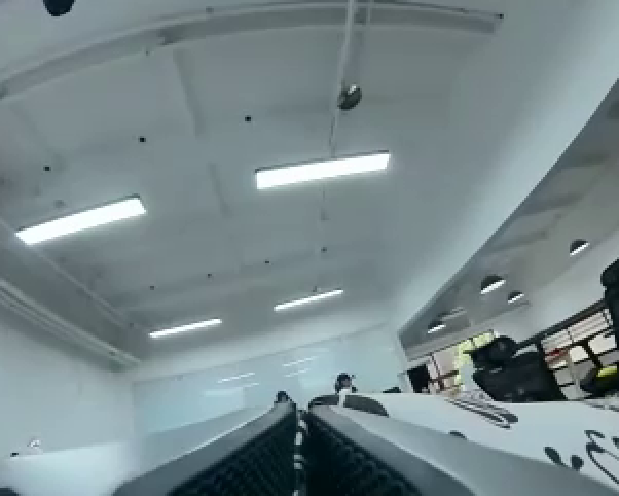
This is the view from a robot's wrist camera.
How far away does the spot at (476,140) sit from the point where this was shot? 308.3 centimeters
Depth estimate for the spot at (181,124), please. 271.2 centimeters
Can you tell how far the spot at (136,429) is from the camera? 477.1 centimeters
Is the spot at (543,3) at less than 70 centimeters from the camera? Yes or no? no
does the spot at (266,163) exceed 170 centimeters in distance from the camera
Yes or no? yes
